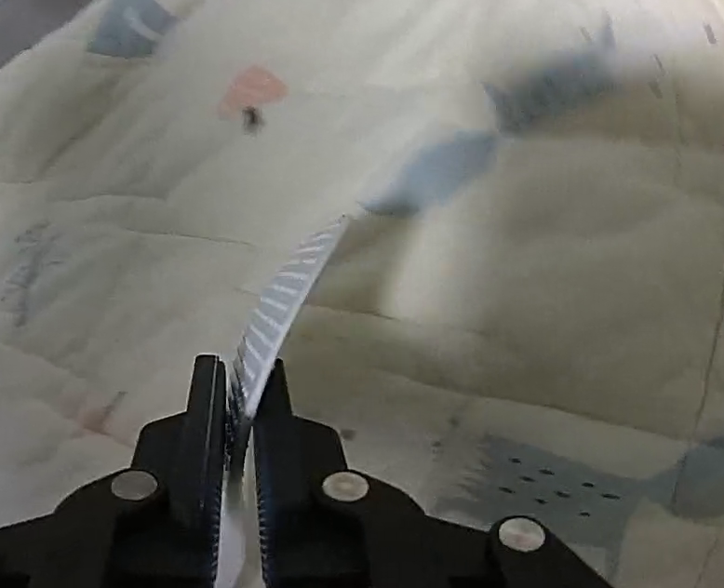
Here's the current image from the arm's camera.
What's the camera's distance to the point at (655, 551)? Reply in plain English. About 10.6 cm.
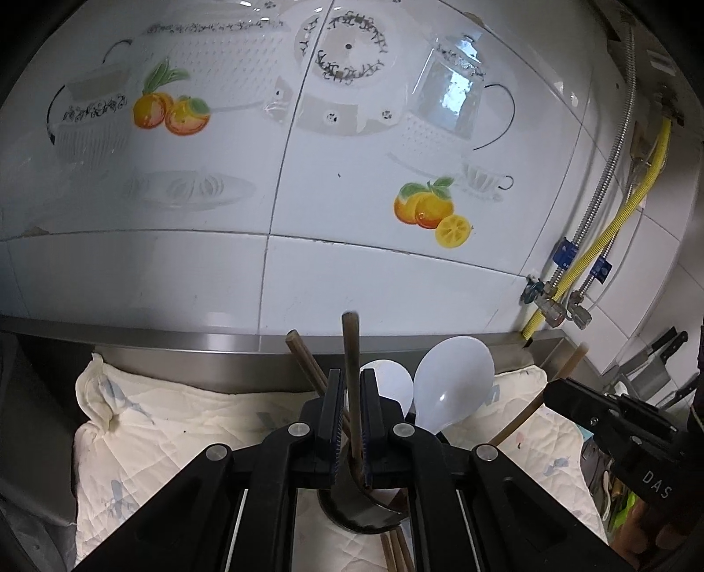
What's the camera's distance to the point at (399, 192)? Reply in plain English. About 21.7 cm.
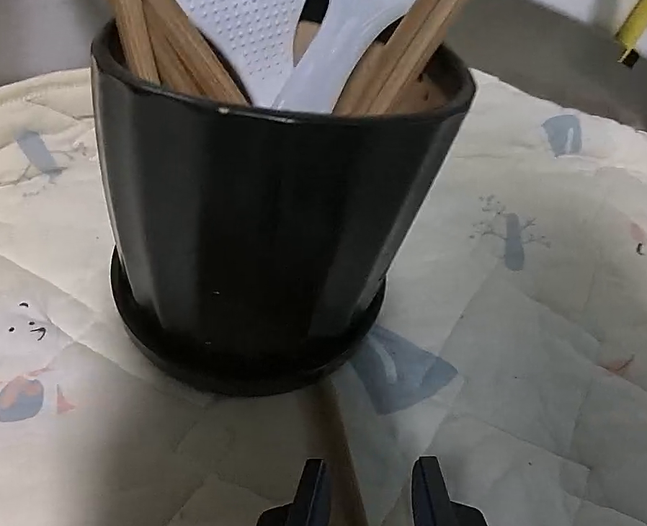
What's the camera's distance to the point at (429, 21)? Reply in plain English. About 12.2 cm.
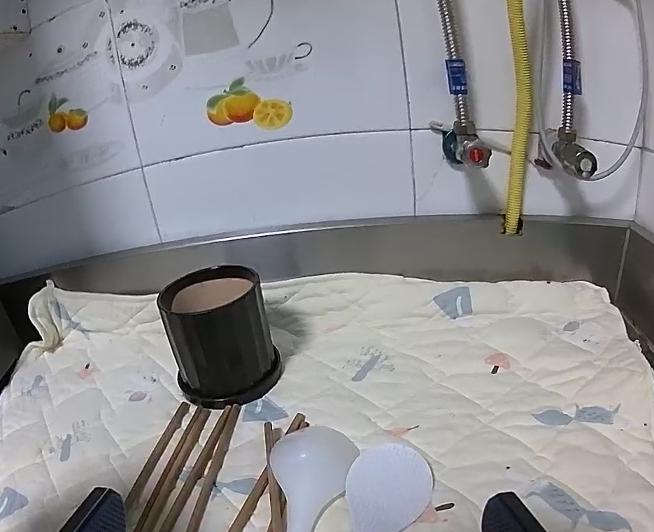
What's the camera's distance to the point at (576, 505)? Reply in plain English. About 24.7 cm.
